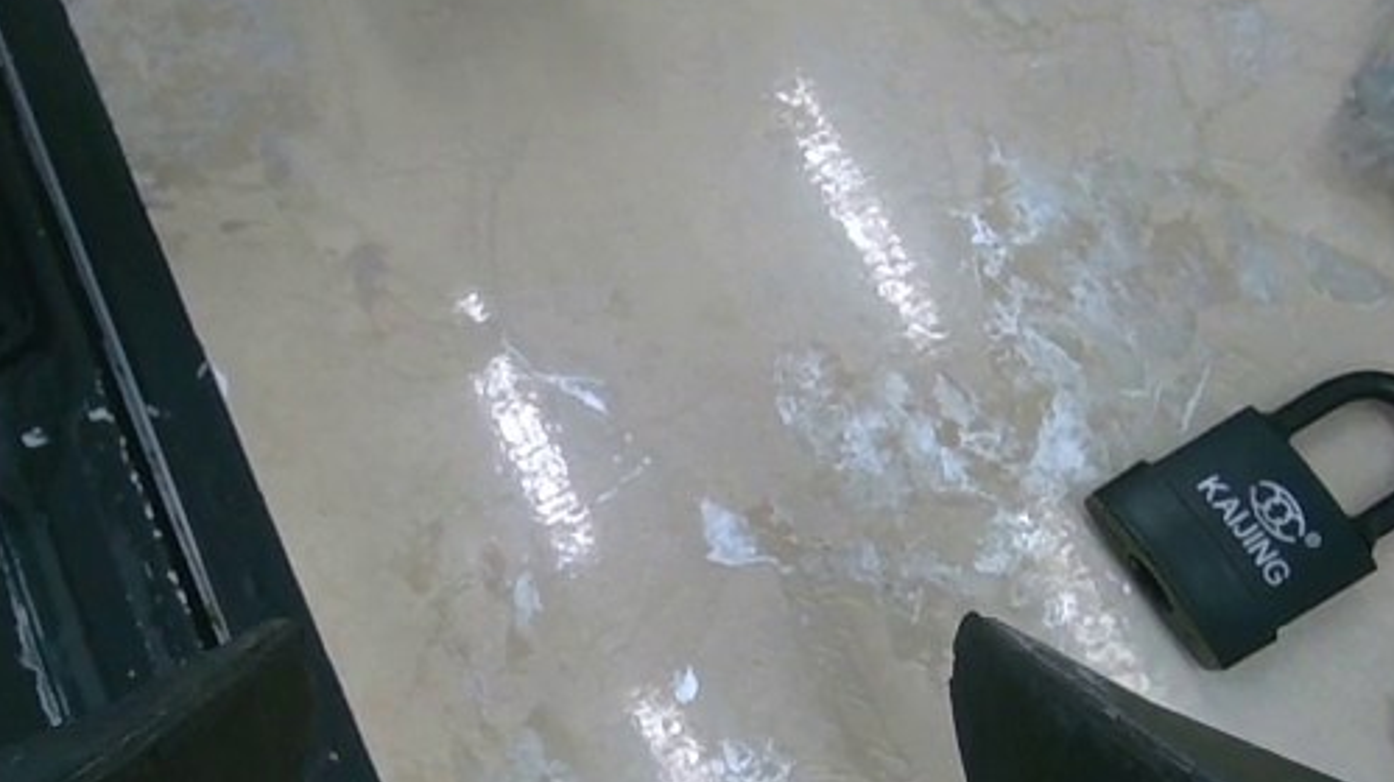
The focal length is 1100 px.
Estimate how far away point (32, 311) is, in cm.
41.0
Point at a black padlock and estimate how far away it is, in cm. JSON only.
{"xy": [1227, 532], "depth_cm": 28.0}
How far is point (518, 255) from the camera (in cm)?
37.2
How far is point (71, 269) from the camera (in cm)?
42.2
